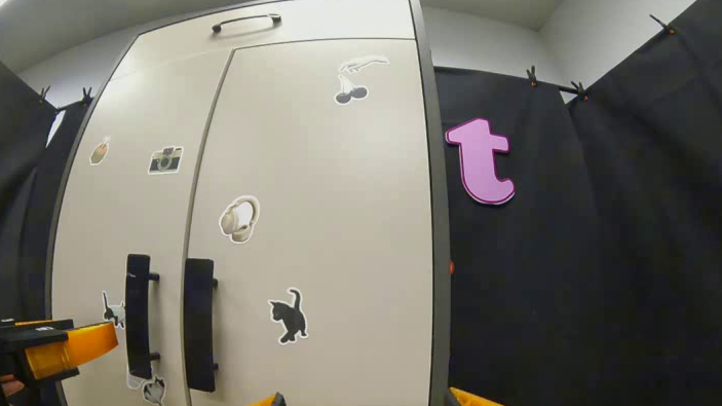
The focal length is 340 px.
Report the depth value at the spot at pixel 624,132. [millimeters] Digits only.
661

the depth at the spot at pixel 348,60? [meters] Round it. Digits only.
0.37

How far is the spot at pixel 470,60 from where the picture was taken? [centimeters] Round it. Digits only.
151

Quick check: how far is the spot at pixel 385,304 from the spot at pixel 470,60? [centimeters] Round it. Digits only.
167

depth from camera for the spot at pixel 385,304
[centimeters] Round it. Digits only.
27

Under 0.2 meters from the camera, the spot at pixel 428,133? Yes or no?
No

